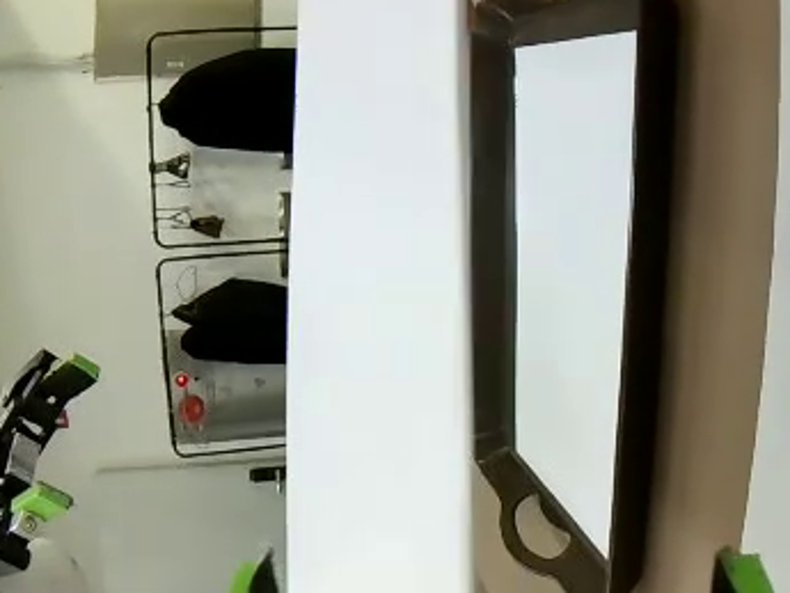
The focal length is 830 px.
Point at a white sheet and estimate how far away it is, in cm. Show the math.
Position in the image: (573, 85)
Opposite edges: (575, 40), (575, 520)
Apparent span = 520 - 40 = 480 px
Physical span ≈ 31.8 cm
Depth = focal length × physical span / apparent span = 830 × 31.8 / 480 = 55.0 cm
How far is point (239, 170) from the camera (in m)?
3.785
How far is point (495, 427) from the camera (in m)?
0.691
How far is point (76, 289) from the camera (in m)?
3.736
